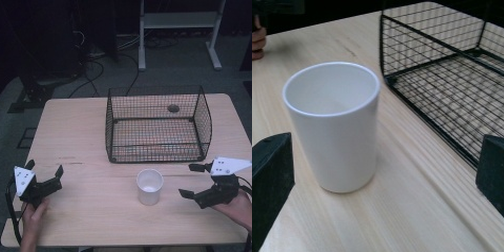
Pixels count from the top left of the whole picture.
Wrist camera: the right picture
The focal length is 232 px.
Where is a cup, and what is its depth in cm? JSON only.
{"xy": [333, 128], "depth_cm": 15.6}
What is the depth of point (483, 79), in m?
0.36
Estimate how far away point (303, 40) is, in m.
0.49
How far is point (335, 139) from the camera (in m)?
0.17
